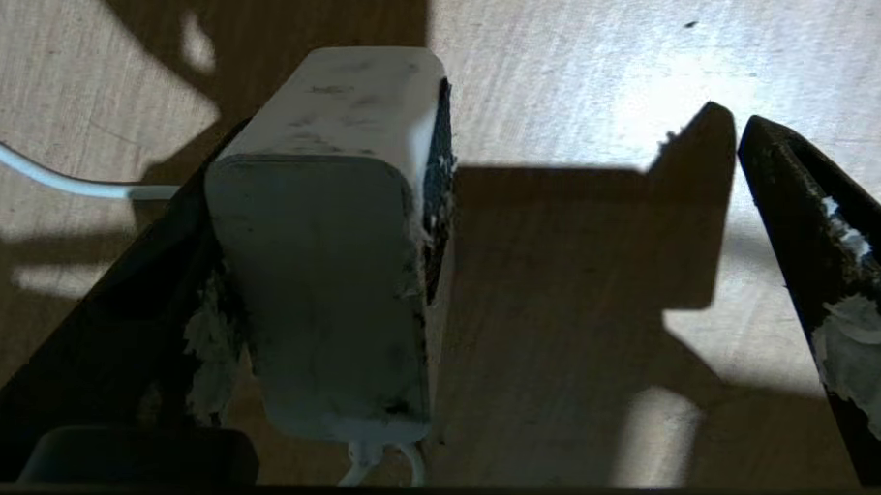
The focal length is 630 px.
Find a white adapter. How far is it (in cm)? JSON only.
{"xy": [331, 177], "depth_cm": 8.0}
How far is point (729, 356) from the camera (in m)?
0.141
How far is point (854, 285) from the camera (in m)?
0.087
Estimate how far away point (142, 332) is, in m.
0.074
